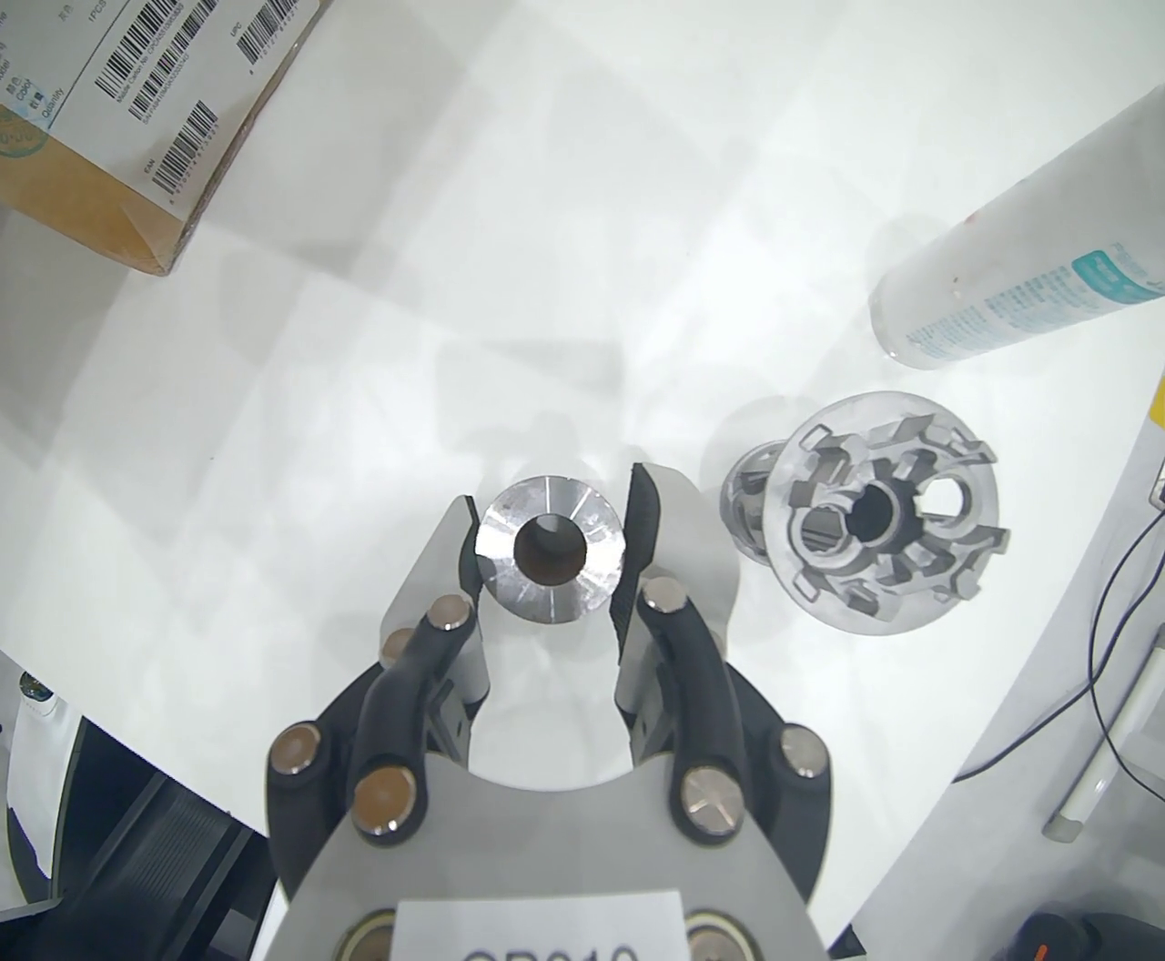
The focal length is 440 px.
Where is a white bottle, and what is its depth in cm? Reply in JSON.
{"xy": [1025, 258], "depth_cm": 9.0}
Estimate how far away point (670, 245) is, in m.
0.151
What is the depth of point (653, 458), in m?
0.156
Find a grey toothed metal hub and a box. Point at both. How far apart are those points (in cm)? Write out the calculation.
Grey toothed metal hub: pixel (826, 505), depth ≈ 10.3 cm
Box: pixel (127, 105), depth ≈ 11.7 cm
Offset across the image ≈ 23.4 cm
Depth offset = 11.7 - 10.3 = 1.4 cm
Distance = √(offset across the image² + depth offset²) = √(23.4² + 1.4²) = 23.4 cm
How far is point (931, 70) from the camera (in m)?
0.141
